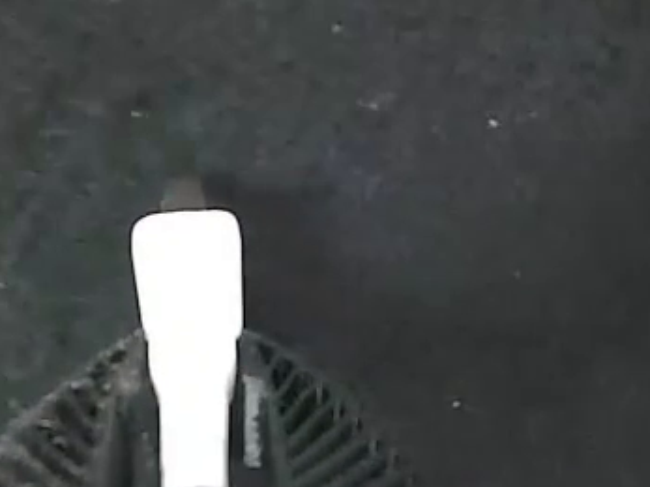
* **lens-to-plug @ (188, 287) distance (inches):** 4.7
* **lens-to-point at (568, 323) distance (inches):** 5.9
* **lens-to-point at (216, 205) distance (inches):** 5.3
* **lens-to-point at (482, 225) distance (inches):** 5.7
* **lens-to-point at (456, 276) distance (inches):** 5.7
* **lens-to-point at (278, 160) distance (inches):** 5.4
